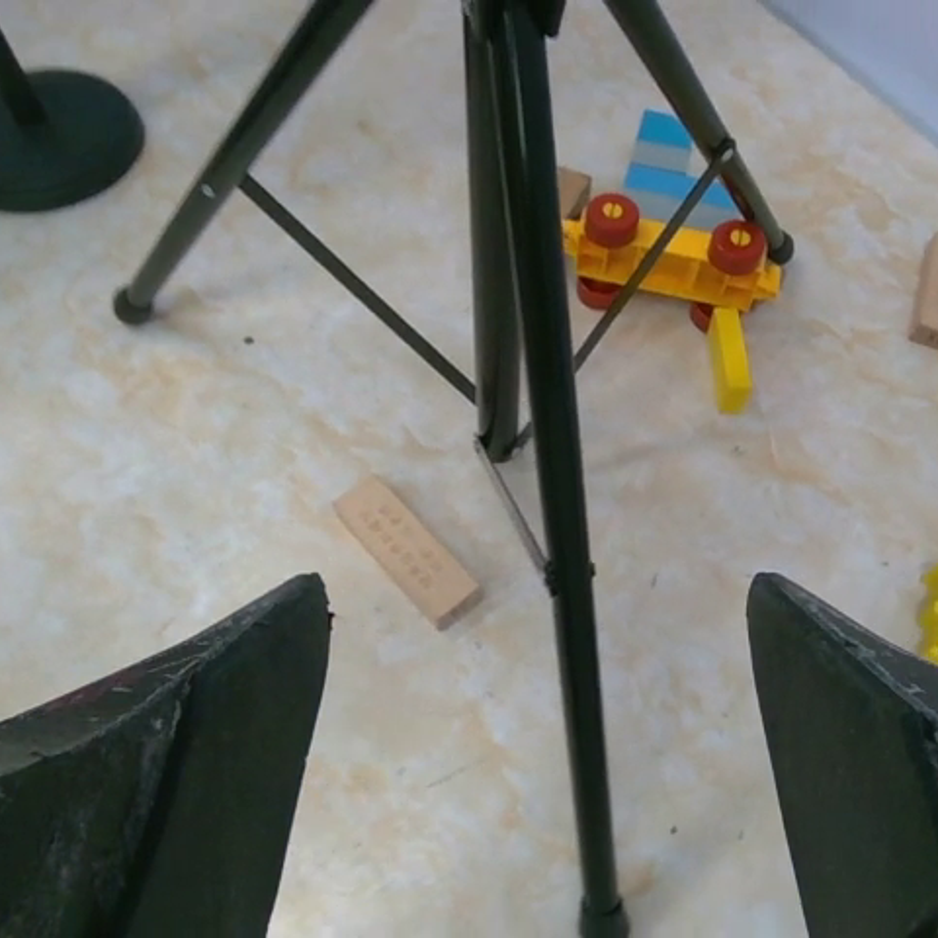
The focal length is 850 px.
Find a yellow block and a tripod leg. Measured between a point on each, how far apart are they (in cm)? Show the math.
Yellow block: pixel (729, 362), depth ≈ 42.2 cm
Tripod leg: pixel (258, 131), depth ≈ 27.8 cm
Offset across the image ≈ 19.3 cm
Depth offset = 42.2 - 27.8 = 14.4 cm
Distance = sqrt(offset across the image^2 + depth offset^2) = sqrt(19.3^2 + 14.4^2) = 24.1 cm
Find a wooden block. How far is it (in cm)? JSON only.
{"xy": [419, 565], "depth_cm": 37.0}
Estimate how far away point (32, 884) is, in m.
0.064
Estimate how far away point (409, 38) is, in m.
0.569
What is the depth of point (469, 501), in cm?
40.2
